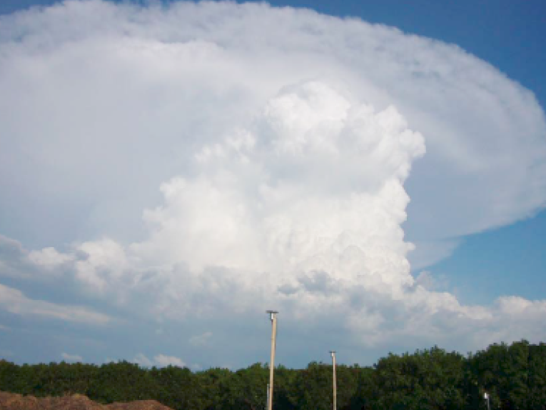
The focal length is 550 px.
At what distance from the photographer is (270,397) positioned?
24443 millimetres

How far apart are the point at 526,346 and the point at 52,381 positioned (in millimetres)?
51515

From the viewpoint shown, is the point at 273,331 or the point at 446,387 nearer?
the point at 273,331

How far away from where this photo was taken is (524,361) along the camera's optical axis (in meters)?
52.3

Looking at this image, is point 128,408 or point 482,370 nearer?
point 128,408

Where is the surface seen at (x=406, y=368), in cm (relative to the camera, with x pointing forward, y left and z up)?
(6077, -1458, -1800)

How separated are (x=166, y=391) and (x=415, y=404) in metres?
27.9

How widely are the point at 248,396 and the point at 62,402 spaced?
29.7 m

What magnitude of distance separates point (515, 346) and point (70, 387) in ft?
157

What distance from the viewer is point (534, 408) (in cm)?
5103

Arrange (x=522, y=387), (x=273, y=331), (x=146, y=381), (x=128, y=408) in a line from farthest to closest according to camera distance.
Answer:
(x=146, y=381), (x=522, y=387), (x=128, y=408), (x=273, y=331)

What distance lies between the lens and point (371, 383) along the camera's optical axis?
62.7m

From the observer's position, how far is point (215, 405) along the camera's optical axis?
221 feet

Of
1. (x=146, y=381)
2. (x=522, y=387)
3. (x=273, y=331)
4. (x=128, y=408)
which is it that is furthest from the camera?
(x=146, y=381)

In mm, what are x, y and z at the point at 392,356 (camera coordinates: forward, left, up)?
(63085, -13523, -17317)

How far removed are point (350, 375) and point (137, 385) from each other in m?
24.9

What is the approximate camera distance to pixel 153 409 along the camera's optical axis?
140 ft

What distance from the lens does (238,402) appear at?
6687 centimetres

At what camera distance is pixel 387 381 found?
200 feet

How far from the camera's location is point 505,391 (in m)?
52.7

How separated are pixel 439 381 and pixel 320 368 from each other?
1411cm

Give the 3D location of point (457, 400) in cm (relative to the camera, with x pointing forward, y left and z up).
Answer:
(5528, -1826, -1945)

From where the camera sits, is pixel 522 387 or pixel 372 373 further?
pixel 372 373
